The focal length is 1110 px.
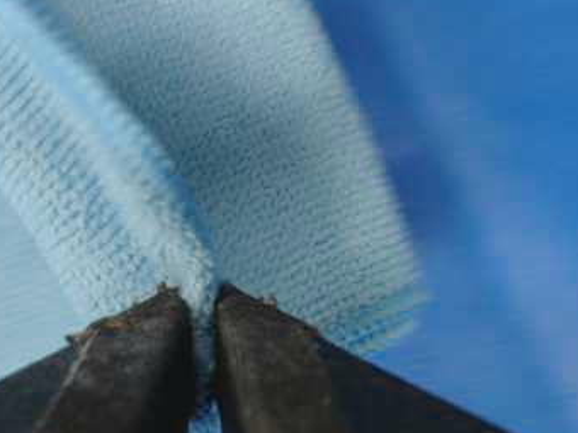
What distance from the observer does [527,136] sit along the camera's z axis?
239mm

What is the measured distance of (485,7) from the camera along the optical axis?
0.241 metres

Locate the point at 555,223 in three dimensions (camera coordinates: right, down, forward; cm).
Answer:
(5.6, 0.2, 23.8)

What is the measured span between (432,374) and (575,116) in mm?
63

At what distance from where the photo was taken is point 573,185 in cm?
23.9

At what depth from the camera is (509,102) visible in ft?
0.784

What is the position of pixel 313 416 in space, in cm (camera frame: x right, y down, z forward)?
(0.2, 1.7, 9.4)

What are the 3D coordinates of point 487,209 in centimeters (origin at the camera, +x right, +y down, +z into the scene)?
(4.1, -0.1, 23.5)

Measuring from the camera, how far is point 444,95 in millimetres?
237

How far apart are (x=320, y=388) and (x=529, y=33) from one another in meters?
0.157

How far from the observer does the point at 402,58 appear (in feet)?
0.774

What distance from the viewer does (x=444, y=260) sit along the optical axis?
9.13 inches

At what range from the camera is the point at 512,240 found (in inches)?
9.28

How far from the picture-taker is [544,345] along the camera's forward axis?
0.770 ft
